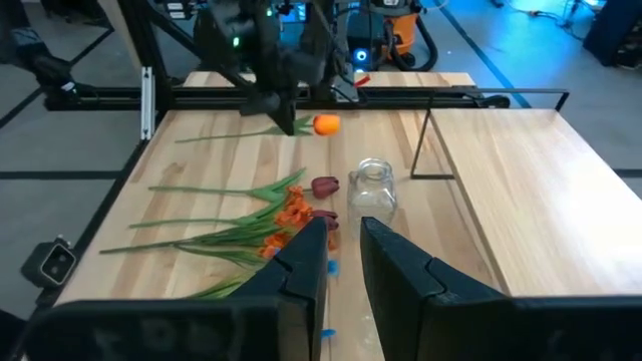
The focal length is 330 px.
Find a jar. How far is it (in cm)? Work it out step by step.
Pixel: (371, 189)
Edge pixels: (348, 198), (395, 198)
Size in the image = 395 - 348 = 47 px
Real size ≈ 6.3 cm
Depth = focal length · real size / size in the image = 330 · 6.3 / 47 = 44.2 cm
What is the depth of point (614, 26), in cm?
261.8
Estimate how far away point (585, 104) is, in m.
2.301
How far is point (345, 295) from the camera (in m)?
0.437
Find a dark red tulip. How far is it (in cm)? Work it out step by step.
Pixel: (324, 185)
Edge pixels: (311, 188), (338, 188)
Size in the image = 338 - 311 = 27 px
Real size ≈ 4.6 cm
Depth = focal length · real size / size in the image = 330 · 4.6 / 27 = 56.2 cm
